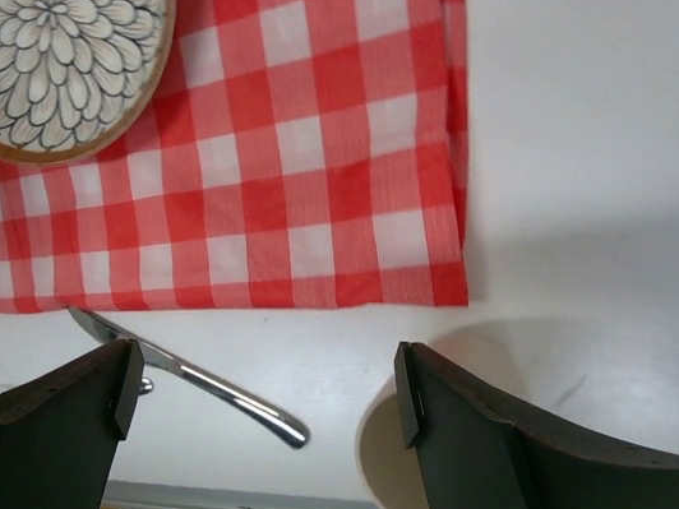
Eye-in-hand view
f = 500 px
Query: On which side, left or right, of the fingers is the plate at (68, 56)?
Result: Left.
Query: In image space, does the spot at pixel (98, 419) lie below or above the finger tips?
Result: Below.
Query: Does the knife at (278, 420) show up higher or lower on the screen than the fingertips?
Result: Lower.
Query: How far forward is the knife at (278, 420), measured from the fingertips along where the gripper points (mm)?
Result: 77 mm.
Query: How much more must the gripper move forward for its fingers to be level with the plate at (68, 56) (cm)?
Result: 25.8 cm.
